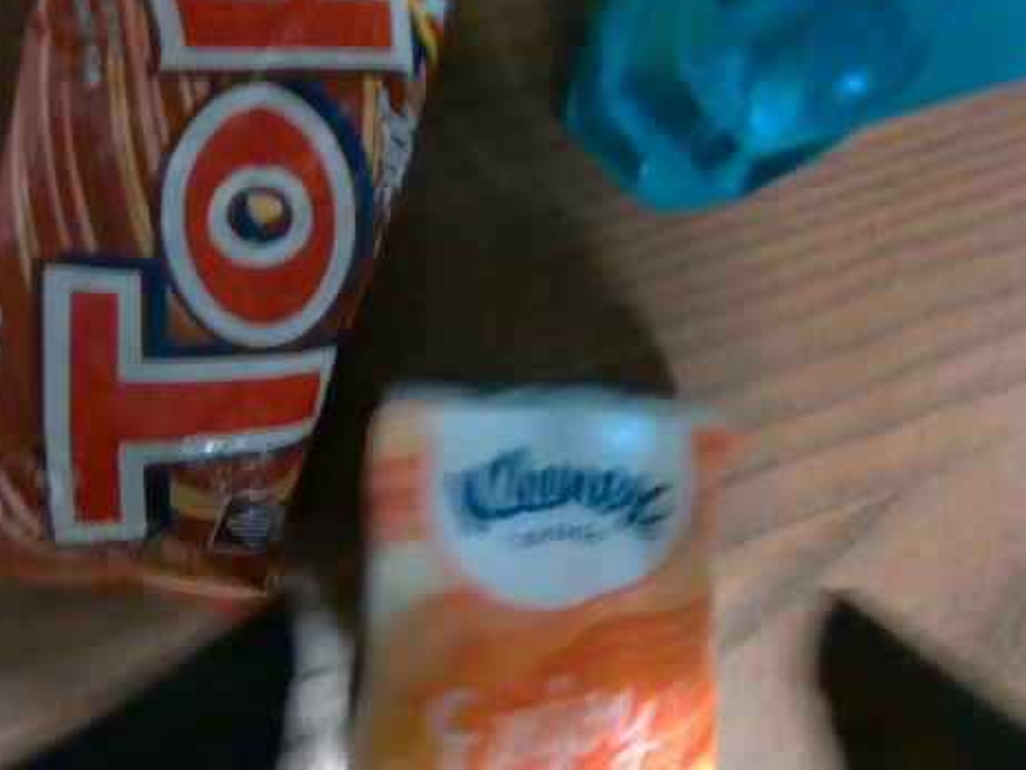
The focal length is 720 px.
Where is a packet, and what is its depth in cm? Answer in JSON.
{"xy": [537, 601], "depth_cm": 8.5}
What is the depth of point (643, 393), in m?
0.123
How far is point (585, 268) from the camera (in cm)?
11.7
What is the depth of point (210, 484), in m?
0.084
